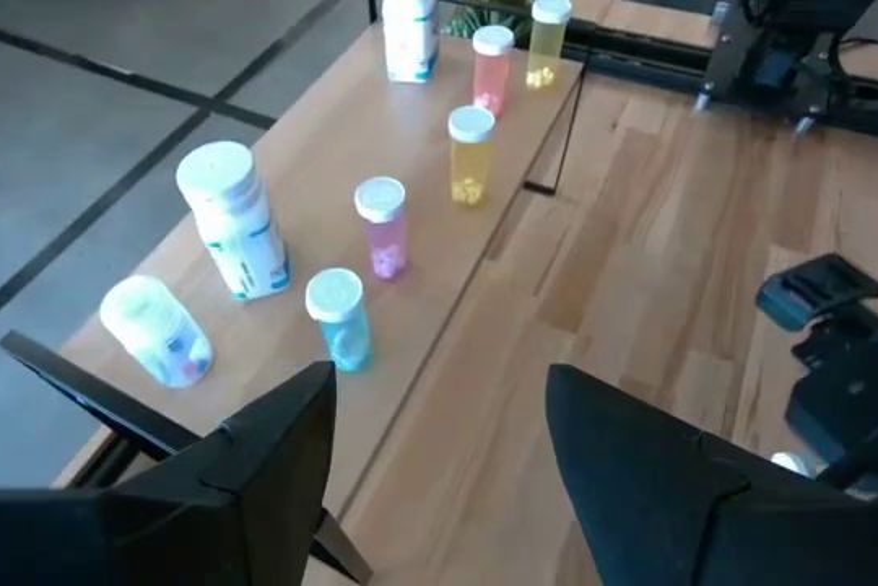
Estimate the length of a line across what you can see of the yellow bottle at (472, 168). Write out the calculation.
True size ~ 6.5 cm
Endpoints: (472, 106), (472, 205)
Apparent size = 205 - 106 = 99 px
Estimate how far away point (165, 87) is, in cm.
223.4
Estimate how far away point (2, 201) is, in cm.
184.8
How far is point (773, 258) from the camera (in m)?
0.487
